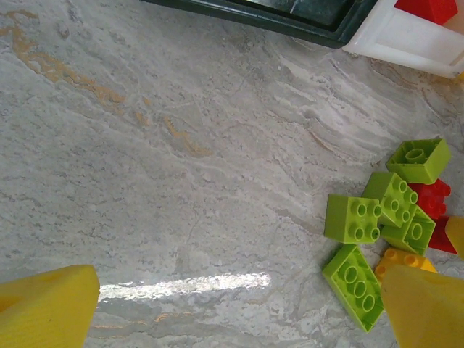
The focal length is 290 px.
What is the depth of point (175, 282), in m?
0.16
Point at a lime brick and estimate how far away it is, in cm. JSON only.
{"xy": [351, 217], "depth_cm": 19.1}
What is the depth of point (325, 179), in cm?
20.5
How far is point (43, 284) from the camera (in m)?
0.07
